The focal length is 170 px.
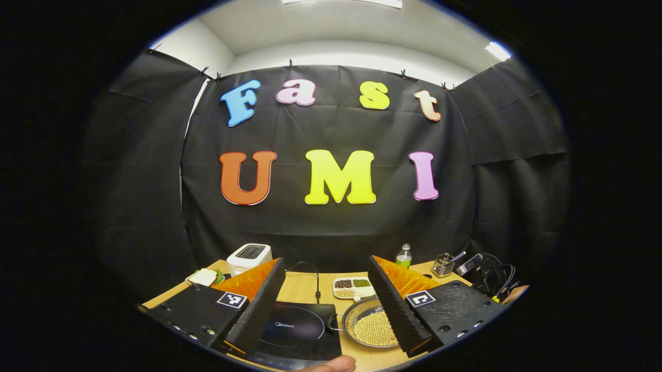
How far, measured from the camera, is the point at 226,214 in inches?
28.08

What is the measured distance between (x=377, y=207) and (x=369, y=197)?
70 mm

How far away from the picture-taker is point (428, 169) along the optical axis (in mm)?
766

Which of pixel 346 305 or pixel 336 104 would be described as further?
pixel 336 104

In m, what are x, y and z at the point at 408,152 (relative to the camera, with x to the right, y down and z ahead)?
(0.433, -0.219, 0.803)

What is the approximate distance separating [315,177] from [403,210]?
47.0 cm

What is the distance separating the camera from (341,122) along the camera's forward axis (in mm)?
808

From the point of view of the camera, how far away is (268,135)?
29.91 inches

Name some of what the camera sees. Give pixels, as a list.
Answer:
- induction cooktop (302, 330)
- pot (362, 325)

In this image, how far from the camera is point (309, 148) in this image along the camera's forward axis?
0.786 metres

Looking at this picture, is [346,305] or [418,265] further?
[418,265]

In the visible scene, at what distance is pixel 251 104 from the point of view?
743 millimetres

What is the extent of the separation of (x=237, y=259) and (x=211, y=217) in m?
0.417

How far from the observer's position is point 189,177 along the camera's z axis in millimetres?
675

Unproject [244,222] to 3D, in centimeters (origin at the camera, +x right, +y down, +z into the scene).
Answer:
(-41.3, 19.1, 72.5)

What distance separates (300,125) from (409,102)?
71.7 centimetres

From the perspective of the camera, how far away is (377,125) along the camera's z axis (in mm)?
833
